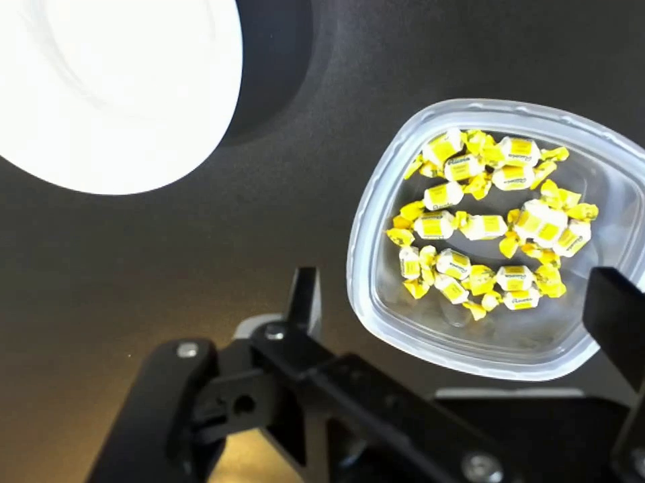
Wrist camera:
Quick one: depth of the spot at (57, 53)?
12.3 in
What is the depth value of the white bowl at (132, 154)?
11.6 in
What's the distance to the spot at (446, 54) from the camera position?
11.4 in
